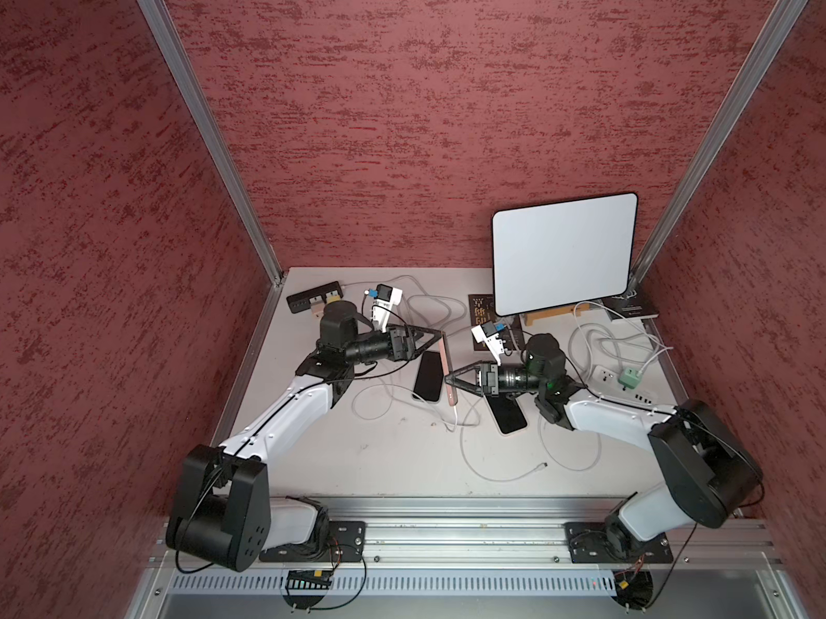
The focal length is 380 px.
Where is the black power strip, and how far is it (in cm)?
(300, 302), 111.5 cm
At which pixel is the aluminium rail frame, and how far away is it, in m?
(722, 570), 0.770 m
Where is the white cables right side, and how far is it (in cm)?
(598, 327), 111.2 cm
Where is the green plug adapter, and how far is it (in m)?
(629, 378), 0.922 m
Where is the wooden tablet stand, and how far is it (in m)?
(529, 318), 1.081 m
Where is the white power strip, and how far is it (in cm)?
(601, 378), 96.6 cm
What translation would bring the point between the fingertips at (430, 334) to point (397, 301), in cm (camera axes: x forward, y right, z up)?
-4.4, -6.4, 6.8
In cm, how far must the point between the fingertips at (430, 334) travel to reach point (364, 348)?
14.8
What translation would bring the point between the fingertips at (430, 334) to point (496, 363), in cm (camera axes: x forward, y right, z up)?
-6.8, 12.5, -5.0
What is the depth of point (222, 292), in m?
0.97
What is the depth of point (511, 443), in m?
0.89
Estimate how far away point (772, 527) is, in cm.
75.9
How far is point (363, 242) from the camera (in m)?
1.17
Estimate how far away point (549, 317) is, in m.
1.07
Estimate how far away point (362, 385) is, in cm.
97.9
